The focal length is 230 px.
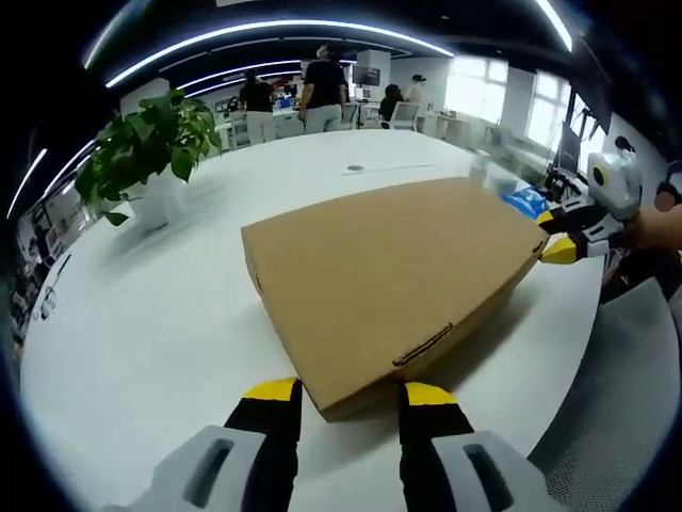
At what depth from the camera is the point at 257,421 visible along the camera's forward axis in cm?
6.6

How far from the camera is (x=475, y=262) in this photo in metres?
0.139

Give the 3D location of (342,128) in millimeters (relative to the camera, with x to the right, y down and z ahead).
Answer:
(-112, -1793, 2278)

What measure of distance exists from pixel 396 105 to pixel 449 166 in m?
2.462

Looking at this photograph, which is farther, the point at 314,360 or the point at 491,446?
the point at 314,360

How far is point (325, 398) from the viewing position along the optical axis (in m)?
0.083

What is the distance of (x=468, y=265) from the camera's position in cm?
13.8

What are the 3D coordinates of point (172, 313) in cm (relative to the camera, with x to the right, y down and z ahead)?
(-22.6, 4.5, 21.3)

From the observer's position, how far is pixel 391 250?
0.472 feet

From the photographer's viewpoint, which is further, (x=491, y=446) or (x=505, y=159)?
(x=505, y=159)

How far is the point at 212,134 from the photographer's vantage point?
1.173 ft

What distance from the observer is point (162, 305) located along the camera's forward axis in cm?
21.9

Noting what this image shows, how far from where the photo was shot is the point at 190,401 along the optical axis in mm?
146

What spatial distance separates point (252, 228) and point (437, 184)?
0.198 metres

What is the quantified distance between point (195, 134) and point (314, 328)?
50.7 centimetres

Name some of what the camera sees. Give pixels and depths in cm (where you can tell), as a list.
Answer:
- shoe box [389, 280]: 12.7 cm
- white bench [160, 320]
- potted plant [149, 149]

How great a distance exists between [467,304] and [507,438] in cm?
15.0

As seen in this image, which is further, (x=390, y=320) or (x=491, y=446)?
(x=390, y=320)
